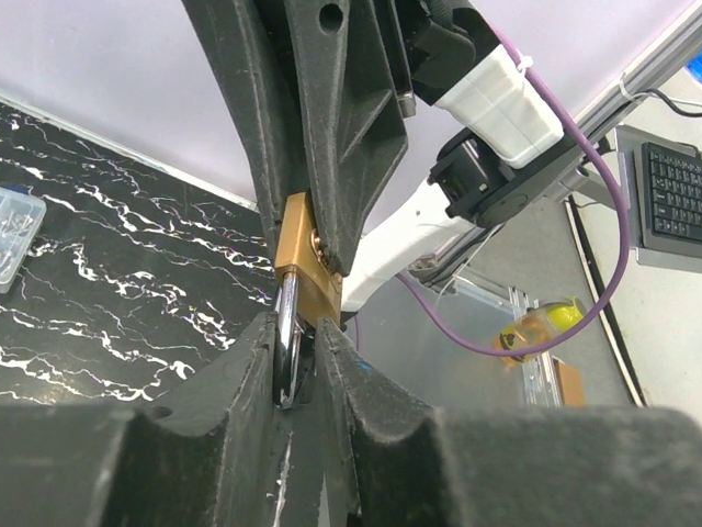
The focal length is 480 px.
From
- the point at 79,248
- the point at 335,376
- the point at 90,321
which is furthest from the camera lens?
the point at 79,248

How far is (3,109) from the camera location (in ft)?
2.302

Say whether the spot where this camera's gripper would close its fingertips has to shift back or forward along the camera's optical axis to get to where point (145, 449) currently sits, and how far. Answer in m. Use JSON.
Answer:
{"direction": "back", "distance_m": 0.109}

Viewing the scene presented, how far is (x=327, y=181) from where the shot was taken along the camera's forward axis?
5.91 inches

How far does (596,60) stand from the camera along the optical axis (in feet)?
2.223

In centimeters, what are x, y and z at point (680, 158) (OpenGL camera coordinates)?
(47.1, 15.0, -72.7)

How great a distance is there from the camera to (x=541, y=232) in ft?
9.898

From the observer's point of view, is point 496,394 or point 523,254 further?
point 523,254

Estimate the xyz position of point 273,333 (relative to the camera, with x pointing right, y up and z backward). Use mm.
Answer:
(-21, -19, -129)

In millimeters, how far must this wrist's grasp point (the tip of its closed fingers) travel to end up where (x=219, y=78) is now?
90

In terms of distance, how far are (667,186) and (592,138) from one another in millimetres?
116

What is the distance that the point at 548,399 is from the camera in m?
0.946

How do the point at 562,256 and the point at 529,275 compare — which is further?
the point at 562,256

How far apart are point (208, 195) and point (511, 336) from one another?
2.020 feet

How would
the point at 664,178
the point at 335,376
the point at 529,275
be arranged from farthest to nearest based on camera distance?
the point at 529,275 > the point at 664,178 > the point at 335,376

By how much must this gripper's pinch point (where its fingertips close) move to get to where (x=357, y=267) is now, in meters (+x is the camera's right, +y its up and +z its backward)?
(0.024, 0.014, -0.447)

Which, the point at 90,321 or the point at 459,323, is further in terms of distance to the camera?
the point at 459,323

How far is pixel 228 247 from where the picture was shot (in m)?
0.768

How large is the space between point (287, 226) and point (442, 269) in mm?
814

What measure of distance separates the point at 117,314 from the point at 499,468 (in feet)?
2.167

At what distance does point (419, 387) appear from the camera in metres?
0.799

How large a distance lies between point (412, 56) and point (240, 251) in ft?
1.833

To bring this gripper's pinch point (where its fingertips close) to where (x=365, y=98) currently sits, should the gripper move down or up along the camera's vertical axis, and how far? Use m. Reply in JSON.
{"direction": "up", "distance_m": 0.081}

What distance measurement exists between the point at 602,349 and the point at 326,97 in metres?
2.798

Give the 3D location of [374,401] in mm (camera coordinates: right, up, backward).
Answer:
(4, -23, -80)

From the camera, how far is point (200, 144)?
2.650 feet

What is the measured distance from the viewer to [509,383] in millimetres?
919
